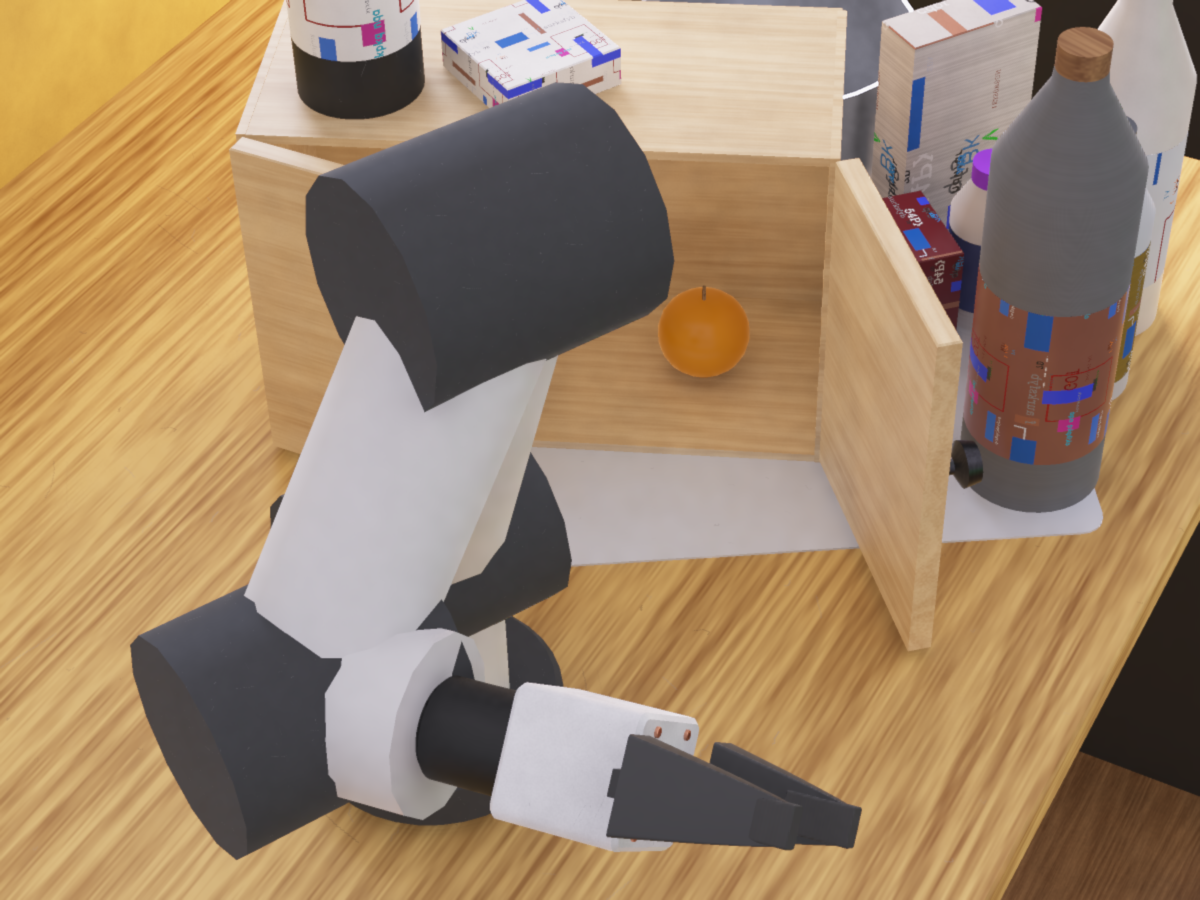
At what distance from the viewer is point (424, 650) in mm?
1040

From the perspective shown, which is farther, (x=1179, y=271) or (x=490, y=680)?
(x=1179, y=271)

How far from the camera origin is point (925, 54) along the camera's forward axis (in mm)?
1560

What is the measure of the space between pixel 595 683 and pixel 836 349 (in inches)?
9.65

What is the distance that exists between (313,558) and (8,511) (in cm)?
53.1

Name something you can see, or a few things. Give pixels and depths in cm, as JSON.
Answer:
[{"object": "box", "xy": [529, 51], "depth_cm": 140.5}]

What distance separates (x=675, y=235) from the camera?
63.28 inches

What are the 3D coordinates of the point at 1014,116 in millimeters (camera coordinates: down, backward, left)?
(-227, -1637, -282)

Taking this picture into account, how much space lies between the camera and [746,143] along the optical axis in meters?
1.378

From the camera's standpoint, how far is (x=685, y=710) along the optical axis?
137.2 centimetres

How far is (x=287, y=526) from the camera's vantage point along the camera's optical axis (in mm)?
1047

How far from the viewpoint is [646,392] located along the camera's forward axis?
5.137 feet

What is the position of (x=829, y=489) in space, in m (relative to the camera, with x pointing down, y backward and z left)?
(0.025, -1.503, -0.143)

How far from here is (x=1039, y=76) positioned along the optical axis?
2033 mm

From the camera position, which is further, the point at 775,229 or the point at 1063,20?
the point at 1063,20

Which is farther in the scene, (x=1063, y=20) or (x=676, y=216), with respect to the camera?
(x=1063, y=20)

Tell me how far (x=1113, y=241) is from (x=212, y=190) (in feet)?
2.300

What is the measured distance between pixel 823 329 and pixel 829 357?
0.017 m
